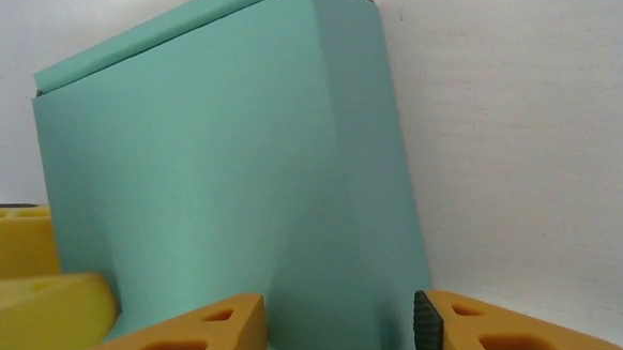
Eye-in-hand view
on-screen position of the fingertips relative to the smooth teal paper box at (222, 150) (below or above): below
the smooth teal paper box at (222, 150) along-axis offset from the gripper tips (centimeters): 1.7
